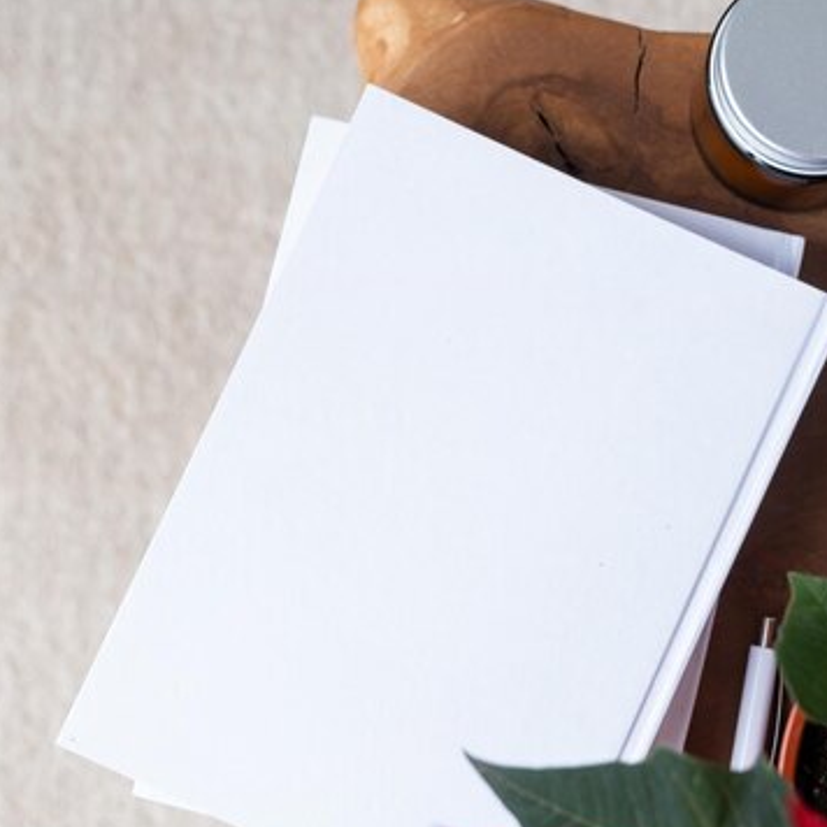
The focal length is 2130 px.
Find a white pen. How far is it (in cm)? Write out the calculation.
Location: (756, 700)
Edges: (744, 767), (772, 619)
Size in pixels = sqrt((772 - 744)^2 + (767 - 619)^2) = 151 px
True size: about 4.8 cm
Depth = focal length * true size / size in pixels = 2130 * 4.8 / 151 = 67.7 cm
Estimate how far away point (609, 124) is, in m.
0.701
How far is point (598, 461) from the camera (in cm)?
67.4
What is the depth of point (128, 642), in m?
0.674
